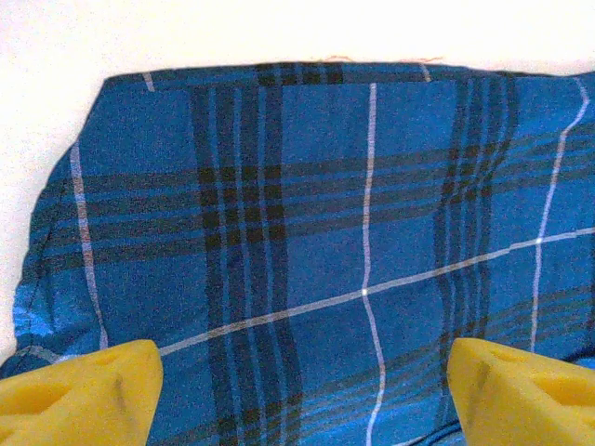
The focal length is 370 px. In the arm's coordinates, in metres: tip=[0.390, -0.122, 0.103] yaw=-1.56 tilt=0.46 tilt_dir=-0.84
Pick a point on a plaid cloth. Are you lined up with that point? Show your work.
Plaid cloth: pixel (300, 225)
Going straight down, the gripper lands at: (245, 279)
Offset right in the picture ≈ 0.027 m
Offset up in the picture ≈ 0.023 m
Picture right, in the arm's axes = (cos(yaw), sin(yaw)) = (cos(-1.56), sin(-1.56)) = (0.011, -1.000)
Picture up, in the arm's axes = (-sin(yaw), cos(yaw)) = (1.000, 0.011)
Move = offset right × picture right + offset up × picture up = 0.027 × (0.011, -1.000) + 0.023 × (1.000, 0.011) = (0.023, -0.027) m
Target = tip + move = (0.390, -0.122) + (0.023, -0.027) = (0.413, -0.149) m
Distance to move = √(0.023² + (-0.027)²) = 0.035 m
Lined up (within 0.02 m)? 0.035 ≥ 0.02, so no
